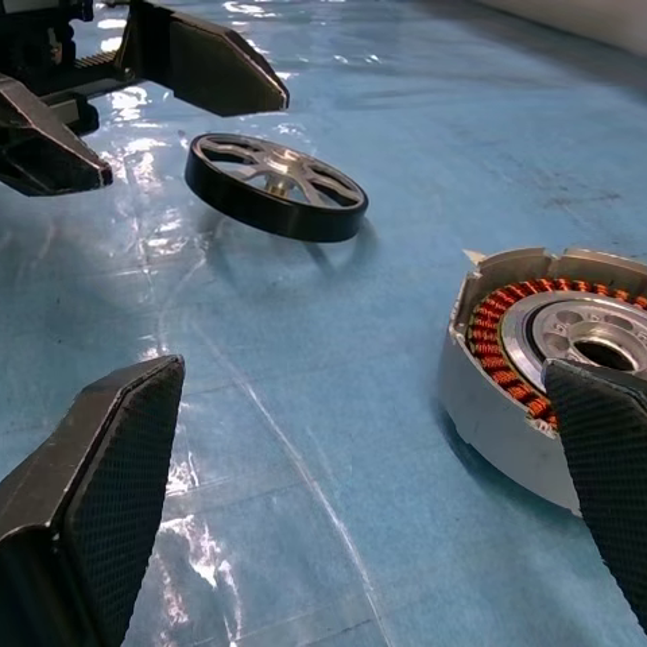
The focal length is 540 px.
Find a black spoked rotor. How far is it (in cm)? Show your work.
Position in the image: (250, 192)
Opposite edges: (189, 157), (360, 219)
Apparent size = √((360 − 189)² + (219 − 157)²) = 182 px
Physical size ≈ 7.5 cm
Depth = focal length × physical size / apparent size = 540 × 7.5 / 182 = 22.3 cm
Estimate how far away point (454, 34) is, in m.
0.605
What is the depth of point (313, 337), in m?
0.191
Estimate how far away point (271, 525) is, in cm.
13.7
